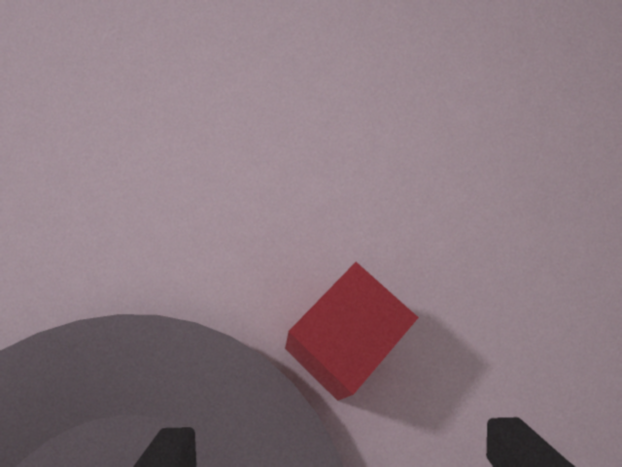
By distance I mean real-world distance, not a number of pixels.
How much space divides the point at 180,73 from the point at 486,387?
280 mm

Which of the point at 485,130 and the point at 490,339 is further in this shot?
the point at 485,130

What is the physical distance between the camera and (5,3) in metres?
0.331

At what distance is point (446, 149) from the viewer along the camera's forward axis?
0.314 meters

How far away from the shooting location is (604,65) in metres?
0.358

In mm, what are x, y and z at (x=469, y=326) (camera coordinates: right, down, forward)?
(92, 54, 267)

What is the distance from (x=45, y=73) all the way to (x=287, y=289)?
222mm

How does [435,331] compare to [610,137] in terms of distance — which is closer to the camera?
[435,331]

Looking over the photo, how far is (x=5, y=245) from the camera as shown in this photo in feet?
0.862

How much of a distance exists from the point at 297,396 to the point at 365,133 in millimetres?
177

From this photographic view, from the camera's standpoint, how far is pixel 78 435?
22.5 centimetres

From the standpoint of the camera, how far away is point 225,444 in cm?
22.7

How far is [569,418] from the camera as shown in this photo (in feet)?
0.826

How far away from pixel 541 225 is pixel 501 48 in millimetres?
149

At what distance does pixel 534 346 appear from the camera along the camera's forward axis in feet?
0.872

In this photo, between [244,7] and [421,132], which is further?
[244,7]

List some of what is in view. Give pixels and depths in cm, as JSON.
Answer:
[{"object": "block", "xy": [349, 332], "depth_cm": 20.9}]

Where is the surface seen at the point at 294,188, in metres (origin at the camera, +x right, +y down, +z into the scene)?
(-0.010, -0.029, 0.293)
